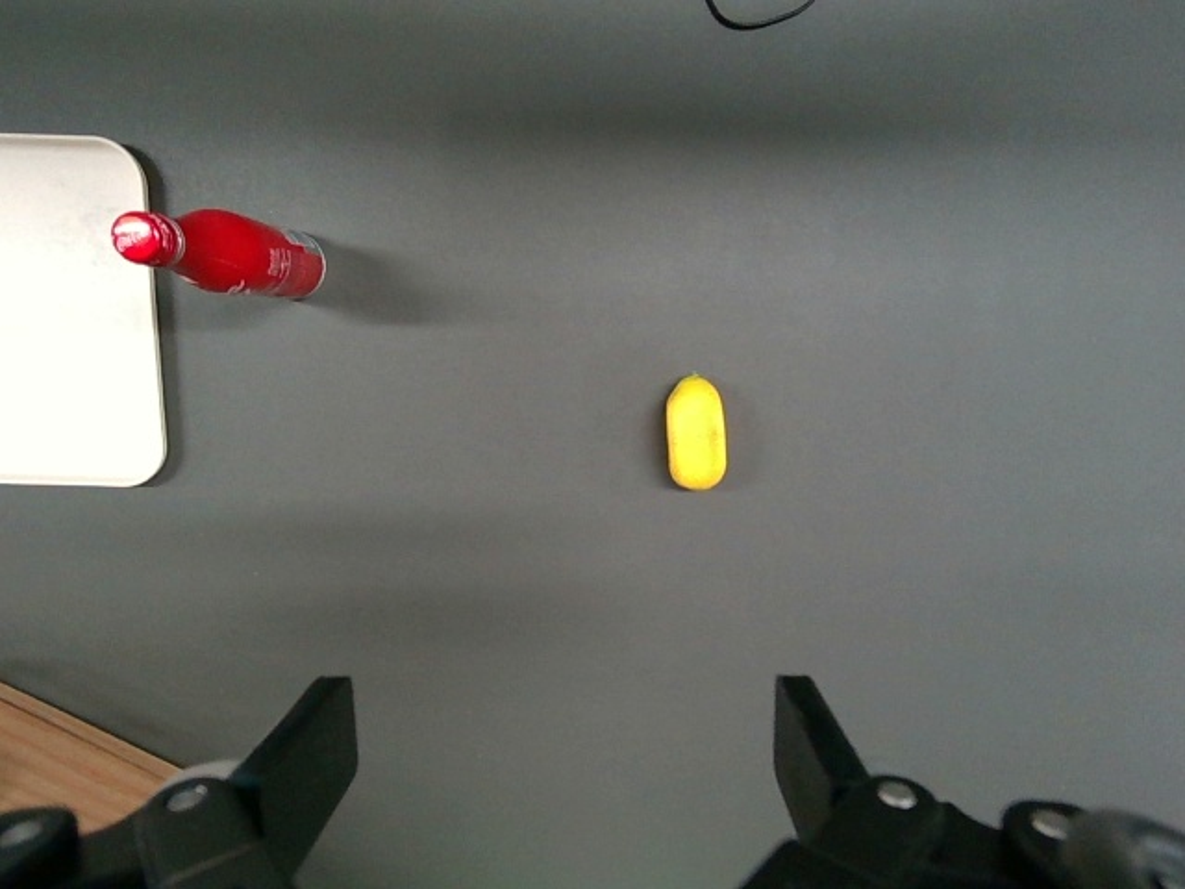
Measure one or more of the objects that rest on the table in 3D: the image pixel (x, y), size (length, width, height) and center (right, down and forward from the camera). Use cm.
red bottle: [217, 250]; [4.8, 4.7, 18.2]; [-22.1, -12.3, 46.3] cm

